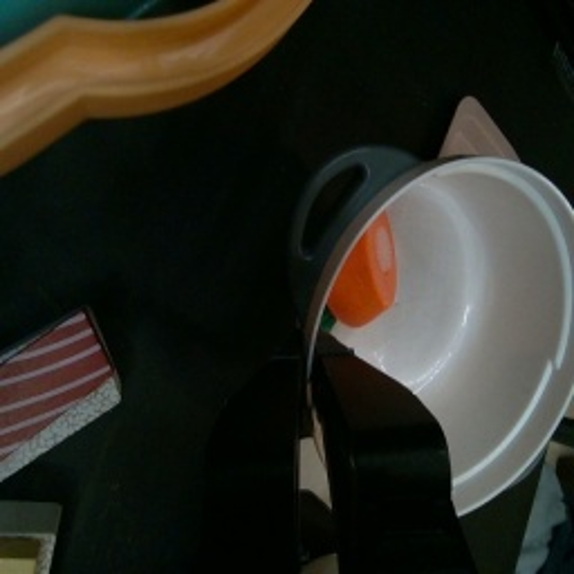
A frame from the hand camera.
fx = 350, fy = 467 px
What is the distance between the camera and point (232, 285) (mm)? Around 194 mm.
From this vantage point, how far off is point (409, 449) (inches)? Estimated at 2.8 in.
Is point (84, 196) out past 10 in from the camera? no
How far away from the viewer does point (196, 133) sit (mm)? Point (196, 133) sits about 178 mm away.
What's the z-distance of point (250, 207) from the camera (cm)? Approximately 19.5 cm.
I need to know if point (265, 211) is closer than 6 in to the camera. no
